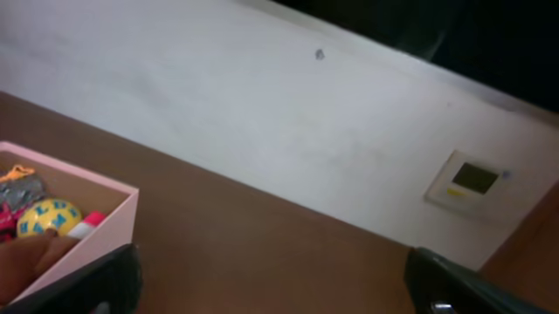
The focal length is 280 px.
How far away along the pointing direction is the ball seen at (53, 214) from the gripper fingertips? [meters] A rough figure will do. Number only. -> 0.21
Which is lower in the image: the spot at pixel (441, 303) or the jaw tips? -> the spot at pixel (441, 303)
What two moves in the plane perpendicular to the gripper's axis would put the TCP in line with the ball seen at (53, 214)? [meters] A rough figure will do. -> left by 0.27 / down by 0.14
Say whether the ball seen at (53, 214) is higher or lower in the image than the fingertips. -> higher
